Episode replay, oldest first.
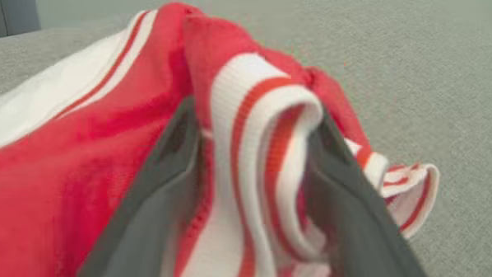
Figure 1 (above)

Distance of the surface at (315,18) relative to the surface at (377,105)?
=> Approx. 9 cm
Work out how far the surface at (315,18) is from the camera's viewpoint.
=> Approx. 29 cm
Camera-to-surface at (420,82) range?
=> Approx. 27 cm
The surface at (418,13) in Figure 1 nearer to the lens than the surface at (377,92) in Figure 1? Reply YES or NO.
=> NO
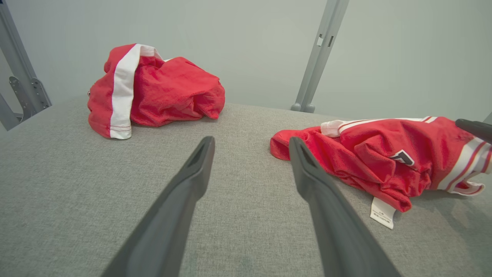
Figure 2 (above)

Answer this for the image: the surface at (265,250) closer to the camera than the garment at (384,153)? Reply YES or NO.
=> YES
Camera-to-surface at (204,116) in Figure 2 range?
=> Approx. 33 cm
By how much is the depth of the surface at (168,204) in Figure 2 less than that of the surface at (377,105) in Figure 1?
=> 18 cm
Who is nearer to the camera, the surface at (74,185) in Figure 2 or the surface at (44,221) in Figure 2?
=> The surface at (44,221) in Figure 2
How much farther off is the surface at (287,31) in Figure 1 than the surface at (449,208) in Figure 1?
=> Approx. 6 cm
